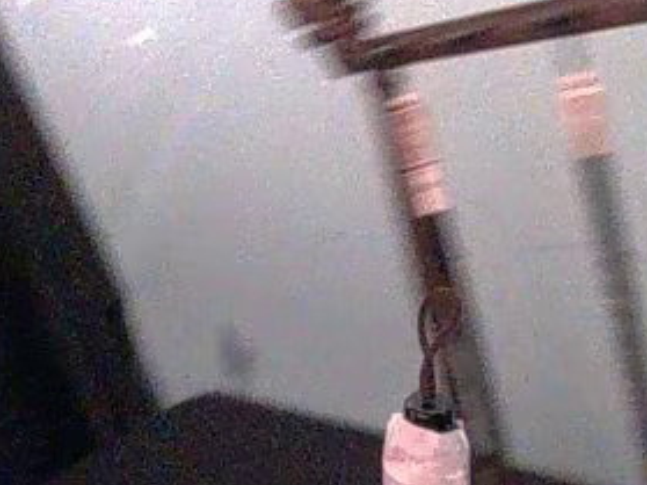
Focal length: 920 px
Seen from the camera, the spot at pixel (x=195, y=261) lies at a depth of 35.8 in.
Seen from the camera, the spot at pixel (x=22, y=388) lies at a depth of 41.1 in.
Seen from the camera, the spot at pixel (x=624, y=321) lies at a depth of 12.7 in.
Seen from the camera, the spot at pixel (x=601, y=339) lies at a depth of 22.2 in.
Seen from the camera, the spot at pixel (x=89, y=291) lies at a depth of 41.3 in.
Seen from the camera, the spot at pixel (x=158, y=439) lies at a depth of 36.2 in.
